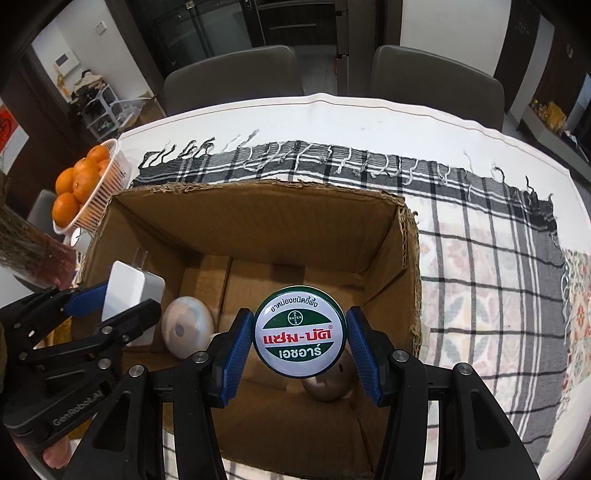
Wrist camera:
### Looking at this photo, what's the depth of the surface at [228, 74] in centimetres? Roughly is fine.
38 cm

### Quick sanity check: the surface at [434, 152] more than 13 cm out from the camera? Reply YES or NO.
YES

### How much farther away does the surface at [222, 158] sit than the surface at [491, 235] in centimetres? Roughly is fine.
11 cm

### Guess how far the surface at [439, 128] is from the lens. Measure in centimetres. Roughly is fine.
33 cm

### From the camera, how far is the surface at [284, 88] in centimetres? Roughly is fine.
39 cm

